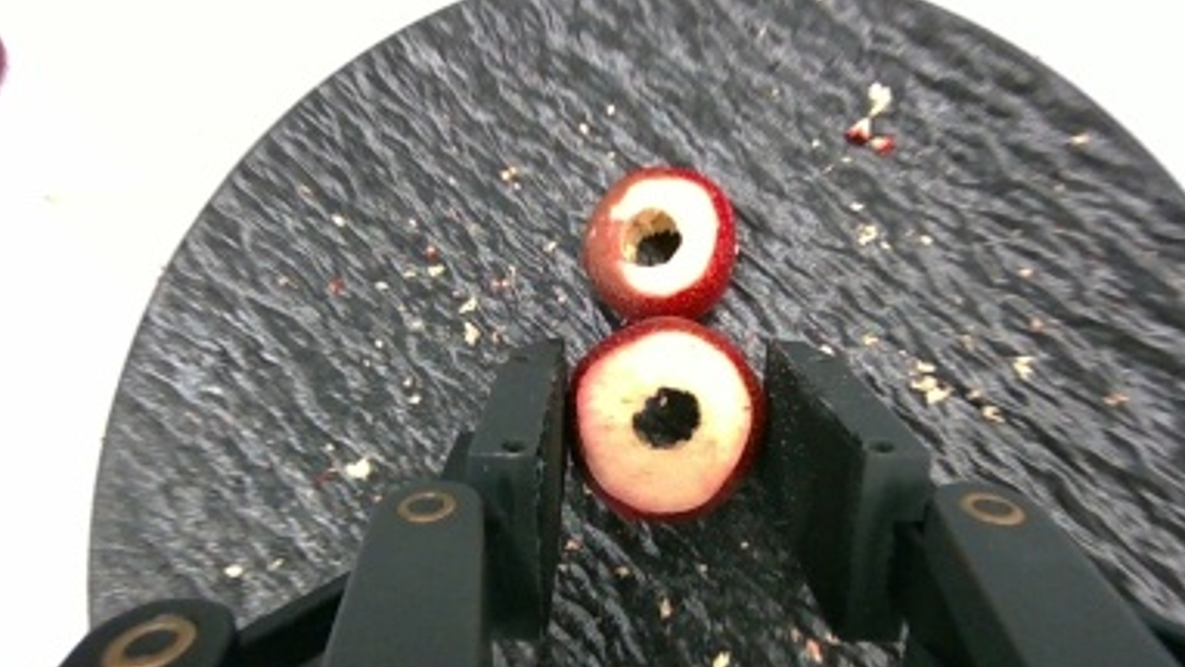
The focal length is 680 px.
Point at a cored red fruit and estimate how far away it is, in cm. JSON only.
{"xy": [634, 407], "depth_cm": 9.3}
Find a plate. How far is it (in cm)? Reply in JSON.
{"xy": [336, 243], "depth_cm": 14.1}
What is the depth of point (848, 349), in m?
0.127
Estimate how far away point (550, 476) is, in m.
0.080
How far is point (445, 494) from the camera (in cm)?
6.8
